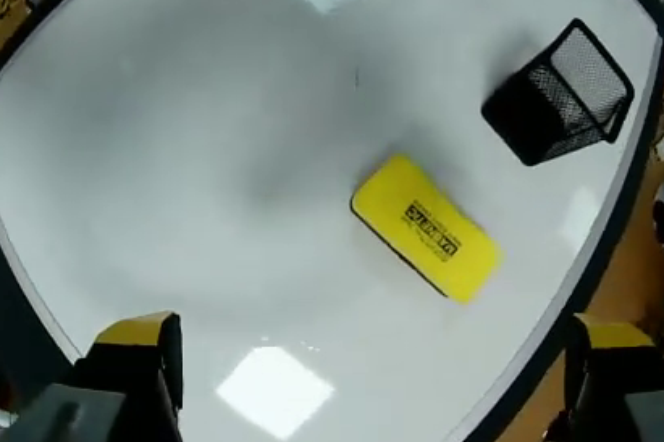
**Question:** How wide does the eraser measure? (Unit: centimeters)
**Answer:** 5.1 centimeters.

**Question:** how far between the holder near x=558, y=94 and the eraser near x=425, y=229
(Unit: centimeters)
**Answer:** 13.1 centimeters.

